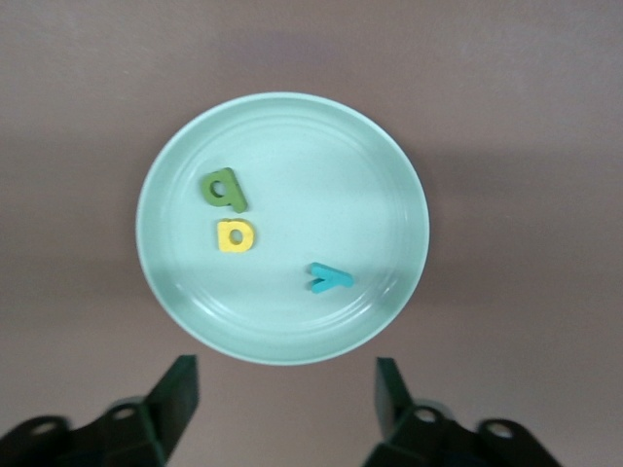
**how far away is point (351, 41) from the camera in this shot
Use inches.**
9.4in

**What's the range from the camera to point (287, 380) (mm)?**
328mm

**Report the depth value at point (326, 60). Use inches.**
9.5in

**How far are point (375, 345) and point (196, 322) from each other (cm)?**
14.8cm

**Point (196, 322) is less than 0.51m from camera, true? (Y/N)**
Y

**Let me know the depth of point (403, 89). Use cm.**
25.0cm

